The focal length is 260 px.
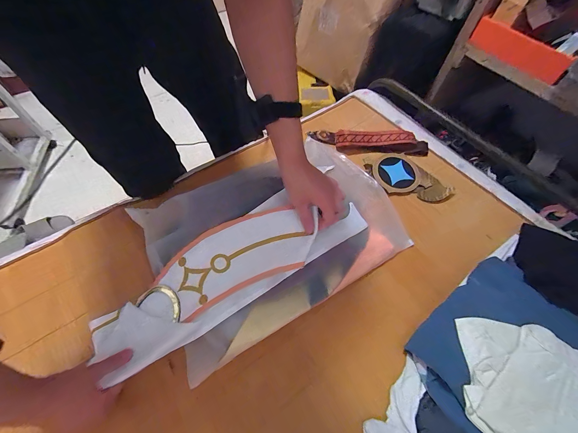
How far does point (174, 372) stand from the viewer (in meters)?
0.419

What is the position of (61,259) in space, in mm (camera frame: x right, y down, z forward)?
(-448, 85, 515)

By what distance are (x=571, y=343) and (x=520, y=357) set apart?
11.0 centimetres

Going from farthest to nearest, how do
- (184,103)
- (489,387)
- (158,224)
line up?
1. (184,103)
2. (158,224)
3. (489,387)

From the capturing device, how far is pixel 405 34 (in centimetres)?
95.7

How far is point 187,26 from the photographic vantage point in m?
0.543

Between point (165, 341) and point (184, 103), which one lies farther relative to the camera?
point (184, 103)

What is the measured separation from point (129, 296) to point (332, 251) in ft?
1.315

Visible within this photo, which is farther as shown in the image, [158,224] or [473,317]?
[158,224]

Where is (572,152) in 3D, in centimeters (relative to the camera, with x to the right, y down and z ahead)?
(92.8, -21.1, 85.5)

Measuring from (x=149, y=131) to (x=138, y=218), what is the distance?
243mm

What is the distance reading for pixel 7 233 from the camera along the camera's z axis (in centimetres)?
99.1

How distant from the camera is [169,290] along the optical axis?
43.7 centimetres

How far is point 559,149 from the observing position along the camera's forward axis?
2.835 feet

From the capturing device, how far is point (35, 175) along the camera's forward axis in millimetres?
1098

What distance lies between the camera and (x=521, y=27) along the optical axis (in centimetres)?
73.6

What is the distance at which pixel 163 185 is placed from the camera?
0.659 meters

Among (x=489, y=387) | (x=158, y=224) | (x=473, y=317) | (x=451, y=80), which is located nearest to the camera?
(x=489, y=387)

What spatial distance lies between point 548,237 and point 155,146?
0.902 m

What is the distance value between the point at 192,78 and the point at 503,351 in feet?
2.615

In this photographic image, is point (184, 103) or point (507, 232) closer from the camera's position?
point (507, 232)

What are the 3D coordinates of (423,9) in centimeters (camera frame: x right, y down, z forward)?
(45.3, -70.1, 88.3)

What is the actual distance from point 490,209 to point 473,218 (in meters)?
0.051
